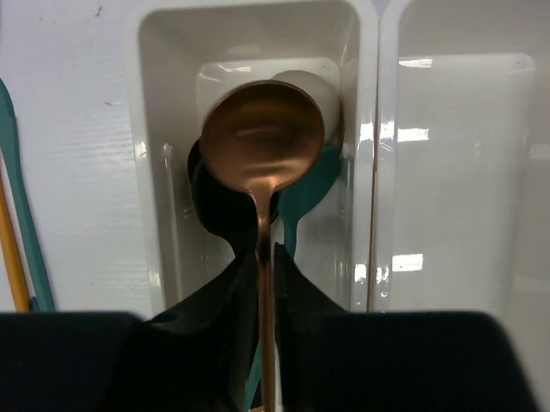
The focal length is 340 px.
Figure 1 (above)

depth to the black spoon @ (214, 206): 6.6 inches
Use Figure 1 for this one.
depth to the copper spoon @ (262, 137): 5.1 inches
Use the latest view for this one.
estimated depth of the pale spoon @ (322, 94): 6.5 inches
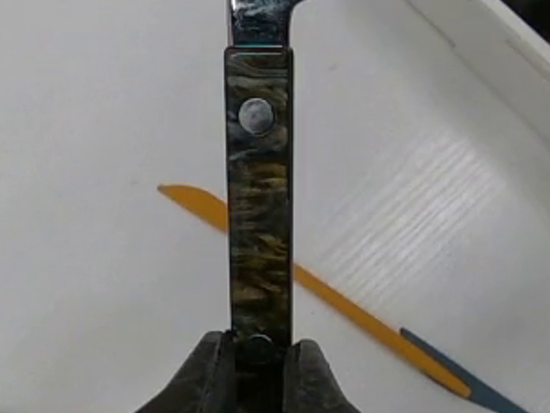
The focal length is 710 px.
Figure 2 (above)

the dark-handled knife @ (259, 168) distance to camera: 4.9 inches
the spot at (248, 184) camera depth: 5.0 inches
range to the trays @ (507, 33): 13.2 inches
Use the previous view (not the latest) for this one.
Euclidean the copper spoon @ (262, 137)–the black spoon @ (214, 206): 2.1 inches
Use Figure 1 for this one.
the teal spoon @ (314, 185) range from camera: 6.9 inches
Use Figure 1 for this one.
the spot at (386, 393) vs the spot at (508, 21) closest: the spot at (386, 393)
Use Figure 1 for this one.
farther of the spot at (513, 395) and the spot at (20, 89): the spot at (20, 89)
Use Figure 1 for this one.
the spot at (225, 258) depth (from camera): 8.2 inches
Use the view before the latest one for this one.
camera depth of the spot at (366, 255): 5.5 inches
